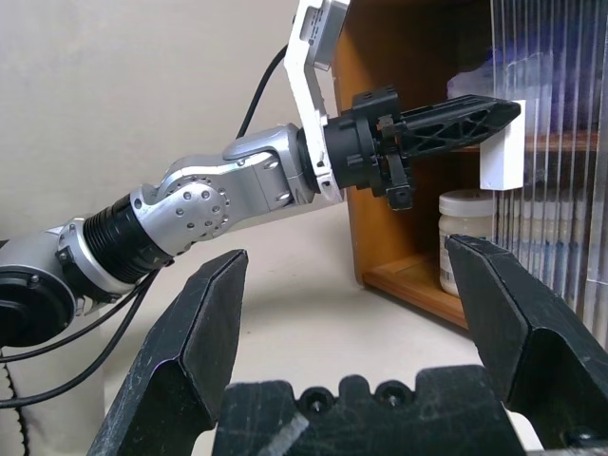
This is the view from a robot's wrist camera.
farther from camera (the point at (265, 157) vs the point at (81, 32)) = point at (81, 32)
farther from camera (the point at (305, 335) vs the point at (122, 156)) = point at (122, 156)
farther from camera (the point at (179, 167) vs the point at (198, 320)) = point at (179, 167)
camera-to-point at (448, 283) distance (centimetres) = 32.0
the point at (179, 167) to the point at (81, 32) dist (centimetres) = 55.5
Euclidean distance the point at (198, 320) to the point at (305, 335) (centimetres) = 26.0
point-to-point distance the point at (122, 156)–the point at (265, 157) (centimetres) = 53.1
